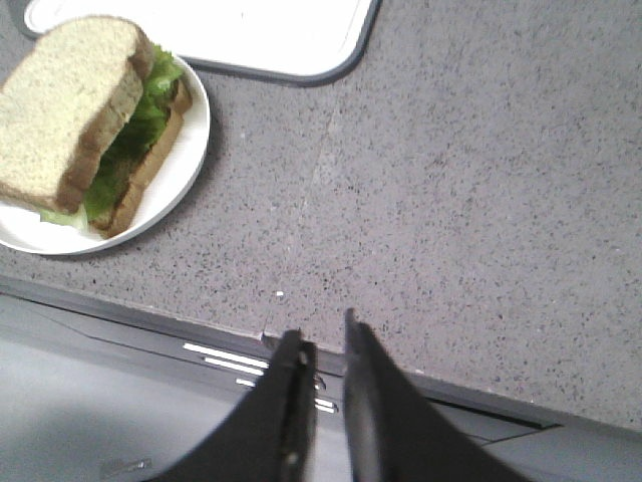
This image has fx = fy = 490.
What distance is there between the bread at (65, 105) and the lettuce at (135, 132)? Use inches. 1.9 in.
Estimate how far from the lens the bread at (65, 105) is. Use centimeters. 31.0 cm.
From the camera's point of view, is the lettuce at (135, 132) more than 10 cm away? Yes.
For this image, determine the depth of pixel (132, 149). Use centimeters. 34.3 cm.
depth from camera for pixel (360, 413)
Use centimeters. 9.5 cm.
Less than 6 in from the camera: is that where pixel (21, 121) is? No.
